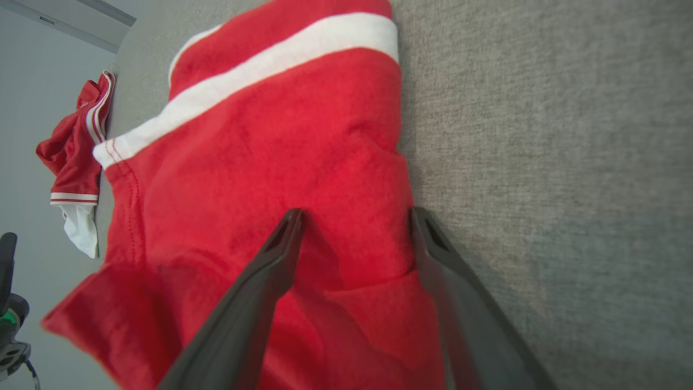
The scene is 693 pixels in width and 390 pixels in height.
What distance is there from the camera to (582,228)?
7.5cm

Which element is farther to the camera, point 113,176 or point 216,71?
point 113,176

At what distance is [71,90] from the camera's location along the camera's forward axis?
743 mm

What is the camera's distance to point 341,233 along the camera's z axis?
10.0 centimetres

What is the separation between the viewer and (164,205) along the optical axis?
0.427ft

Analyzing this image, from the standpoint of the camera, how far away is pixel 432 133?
0.328 ft

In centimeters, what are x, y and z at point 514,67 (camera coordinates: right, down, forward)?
(5.6, -4.1, 8.7)

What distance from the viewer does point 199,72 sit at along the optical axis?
0.124 meters

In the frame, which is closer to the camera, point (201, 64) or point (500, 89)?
point (500, 89)

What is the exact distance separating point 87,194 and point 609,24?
537 mm

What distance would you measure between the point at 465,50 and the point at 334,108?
5.2 cm

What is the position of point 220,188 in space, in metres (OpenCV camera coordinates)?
(-0.055, -0.002, 0.118)

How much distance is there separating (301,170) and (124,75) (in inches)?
16.57

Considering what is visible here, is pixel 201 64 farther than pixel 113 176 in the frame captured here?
No

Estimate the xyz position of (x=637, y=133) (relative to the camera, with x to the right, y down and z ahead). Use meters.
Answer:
(0.079, -0.016, 0.069)

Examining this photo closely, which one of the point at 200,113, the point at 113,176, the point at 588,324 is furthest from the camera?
the point at 113,176

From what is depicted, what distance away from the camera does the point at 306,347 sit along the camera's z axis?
11.0 centimetres

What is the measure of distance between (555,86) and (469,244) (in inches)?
2.20

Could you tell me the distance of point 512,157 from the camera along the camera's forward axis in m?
0.085

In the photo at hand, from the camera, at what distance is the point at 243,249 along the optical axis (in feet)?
0.388

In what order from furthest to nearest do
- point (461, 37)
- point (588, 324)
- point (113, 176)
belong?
point (113, 176) > point (461, 37) > point (588, 324)

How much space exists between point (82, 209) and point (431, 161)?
49.9 centimetres

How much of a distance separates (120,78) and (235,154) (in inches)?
16.32
